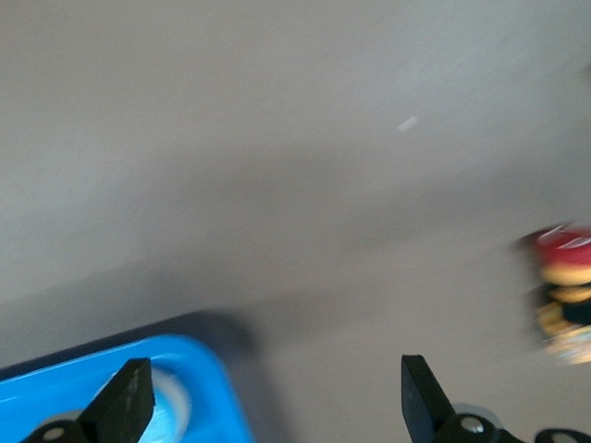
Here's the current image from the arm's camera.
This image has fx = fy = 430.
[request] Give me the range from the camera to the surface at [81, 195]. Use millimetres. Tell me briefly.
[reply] The surface at [81, 195] sits 283 mm from the camera.
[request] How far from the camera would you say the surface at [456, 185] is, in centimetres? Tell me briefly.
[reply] The camera is separated from the surface at [456, 185] by 26 cm.
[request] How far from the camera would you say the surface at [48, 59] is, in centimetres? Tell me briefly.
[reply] The distance between the lens and the surface at [48, 59] is 27 cm.
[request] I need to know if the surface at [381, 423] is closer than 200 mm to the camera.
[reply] nope
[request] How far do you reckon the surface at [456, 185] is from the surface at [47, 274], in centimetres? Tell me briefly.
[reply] The distance separating the surface at [456, 185] and the surface at [47, 274] is roughly 28 cm.
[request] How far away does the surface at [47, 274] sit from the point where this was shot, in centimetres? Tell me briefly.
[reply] The estimated depth of the surface at [47, 274] from the camera is 30 cm.
